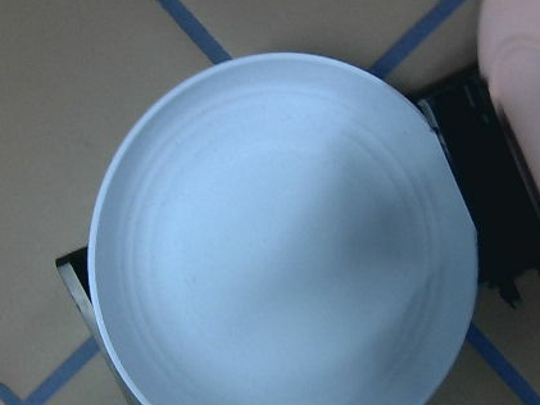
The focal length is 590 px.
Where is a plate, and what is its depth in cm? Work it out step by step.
Pixel: (285, 246)
Edges: (102, 337), (457, 187)
Size in pixels = sqrt((457 - 102)^2 + (337 - 187)^2) = 385 px
Real size ≈ 18.7 cm
Distance from the camera = focal length * real size / size in pixels = 590 * 18.7 / 385 = 28.7 cm
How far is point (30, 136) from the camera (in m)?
0.312
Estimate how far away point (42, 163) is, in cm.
31.4
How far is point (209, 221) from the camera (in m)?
0.309
